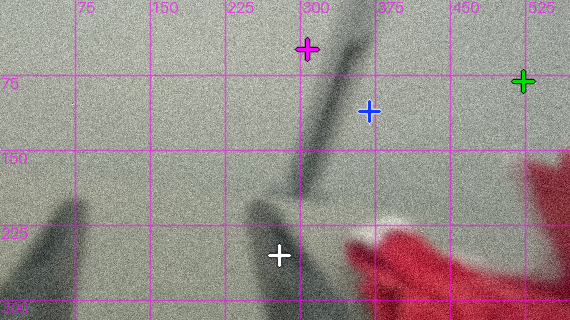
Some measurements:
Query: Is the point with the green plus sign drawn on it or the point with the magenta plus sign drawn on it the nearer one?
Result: the point with the magenta plus sign drawn on it
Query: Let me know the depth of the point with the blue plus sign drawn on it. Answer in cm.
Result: about 76.4cm
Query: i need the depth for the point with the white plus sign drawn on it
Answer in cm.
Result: about 8.7cm
